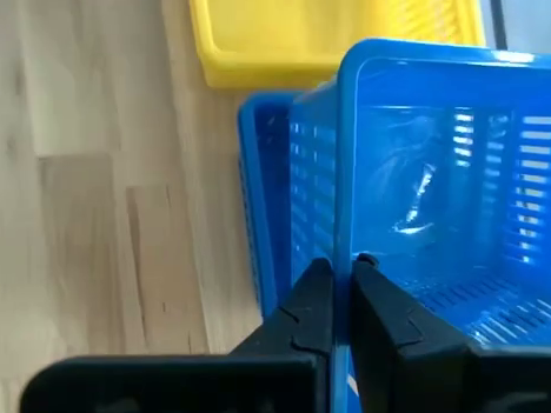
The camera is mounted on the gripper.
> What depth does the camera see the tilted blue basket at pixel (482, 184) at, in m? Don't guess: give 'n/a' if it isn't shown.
The depth is 0.214 m.
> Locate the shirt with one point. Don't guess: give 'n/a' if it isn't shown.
n/a
